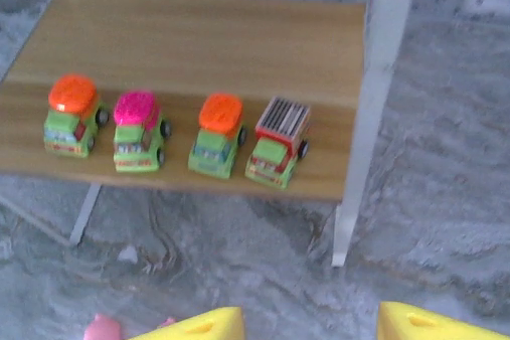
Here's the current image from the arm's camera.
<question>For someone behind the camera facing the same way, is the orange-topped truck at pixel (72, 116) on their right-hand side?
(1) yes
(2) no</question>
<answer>2</answer>
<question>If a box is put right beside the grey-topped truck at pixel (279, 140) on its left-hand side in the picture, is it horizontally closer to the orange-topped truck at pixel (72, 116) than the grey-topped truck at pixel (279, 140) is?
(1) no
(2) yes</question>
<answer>2</answer>
